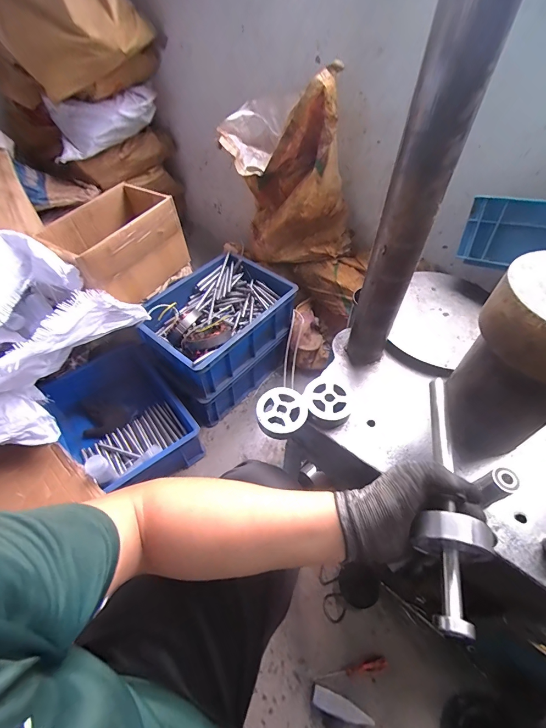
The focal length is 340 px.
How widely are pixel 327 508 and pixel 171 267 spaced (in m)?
0.874

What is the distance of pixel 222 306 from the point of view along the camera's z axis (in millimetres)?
1058

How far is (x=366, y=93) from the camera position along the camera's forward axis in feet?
2.969

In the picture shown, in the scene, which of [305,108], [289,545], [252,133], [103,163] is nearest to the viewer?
[289,545]

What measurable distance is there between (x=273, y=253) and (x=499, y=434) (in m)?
0.875

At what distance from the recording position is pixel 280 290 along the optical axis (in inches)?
42.18

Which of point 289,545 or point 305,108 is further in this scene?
point 305,108

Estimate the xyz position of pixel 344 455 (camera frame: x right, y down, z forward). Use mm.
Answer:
(124, 159, 590)

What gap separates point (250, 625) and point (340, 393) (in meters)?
0.327

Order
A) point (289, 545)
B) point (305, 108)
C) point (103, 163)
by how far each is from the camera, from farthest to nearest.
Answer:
1. point (103, 163)
2. point (305, 108)
3. point (289, 545)

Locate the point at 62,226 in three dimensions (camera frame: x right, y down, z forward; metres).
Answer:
(-0.561, -0.367, 0.908)

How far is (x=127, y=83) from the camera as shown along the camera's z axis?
121.5 cm

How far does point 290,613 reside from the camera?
2.483ft

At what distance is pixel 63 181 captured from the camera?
1.333m

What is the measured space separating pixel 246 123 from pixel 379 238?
80.2 centimetres

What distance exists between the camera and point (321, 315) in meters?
1.134

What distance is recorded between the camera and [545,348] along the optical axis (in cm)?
34.4

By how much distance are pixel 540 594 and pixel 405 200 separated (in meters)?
0.560

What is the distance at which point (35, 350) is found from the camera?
27.06 inches

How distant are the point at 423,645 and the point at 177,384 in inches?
32.81

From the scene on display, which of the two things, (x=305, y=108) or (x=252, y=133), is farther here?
(x=252, y=133)

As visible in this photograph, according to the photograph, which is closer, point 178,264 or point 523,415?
point 523,415

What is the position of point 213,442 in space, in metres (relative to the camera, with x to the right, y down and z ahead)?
(-0.178, 0.235, 1.016)
